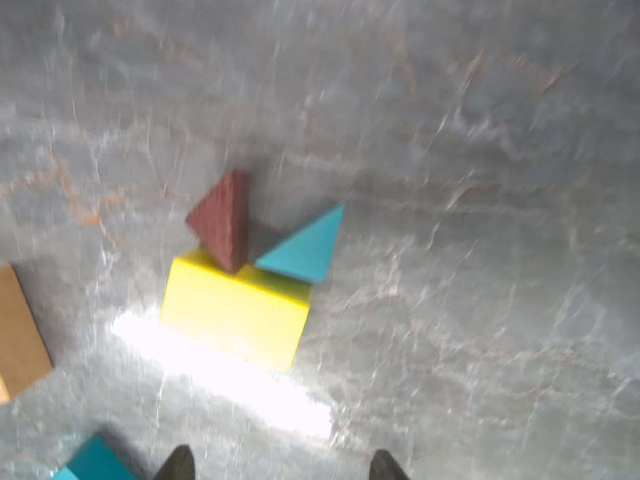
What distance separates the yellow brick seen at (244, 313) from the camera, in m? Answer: The depth is 0.146 m.
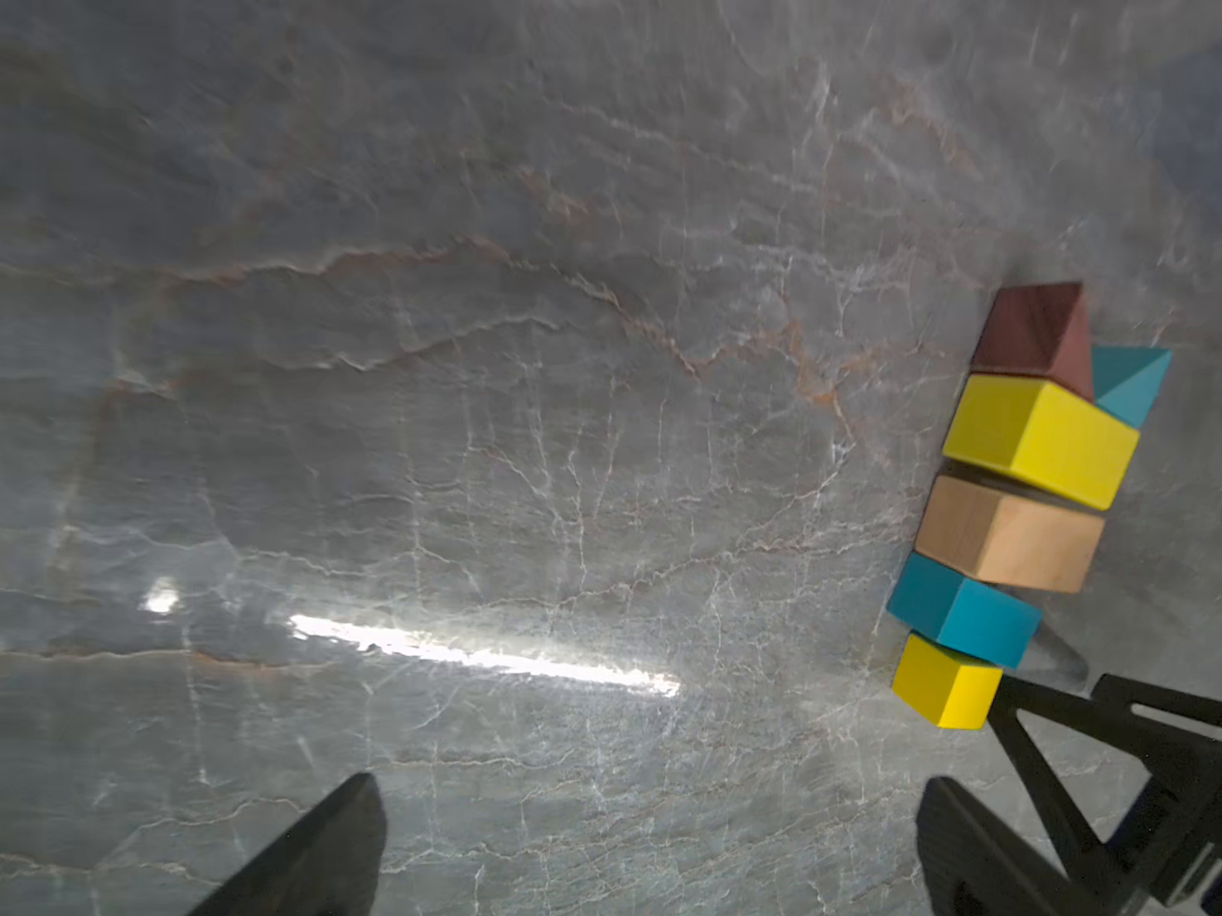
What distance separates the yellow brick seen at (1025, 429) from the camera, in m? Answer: The depth is 0.184 m.
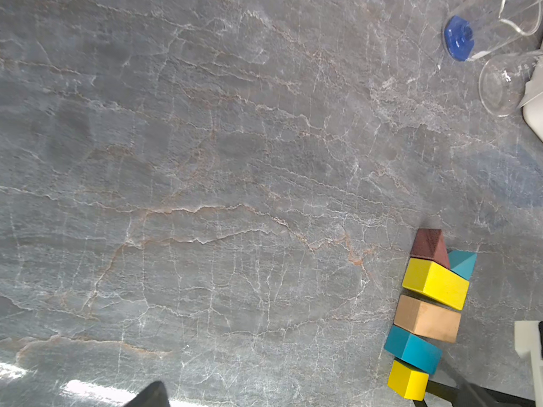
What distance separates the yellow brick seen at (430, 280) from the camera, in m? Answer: The depth is 0.280 m.
